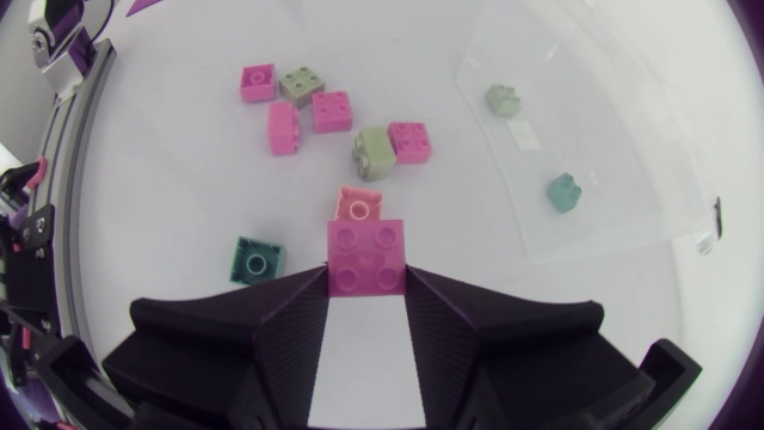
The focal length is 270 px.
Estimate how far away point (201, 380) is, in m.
0.03
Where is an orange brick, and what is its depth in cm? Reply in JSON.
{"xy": [357, 204], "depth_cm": 18.9}
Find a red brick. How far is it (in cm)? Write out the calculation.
Position in the image: (365, 256)
Opposite edges: (327, 258), (404, 258)
Apparent size = 404 - 327 = 77 px
Real size ≈ 2.9 cm
Distance = focal length × real size / apparent size = 270 × 2.9 / 77 = 10.2 cm
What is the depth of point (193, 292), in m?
0.16
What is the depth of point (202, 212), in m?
0.18
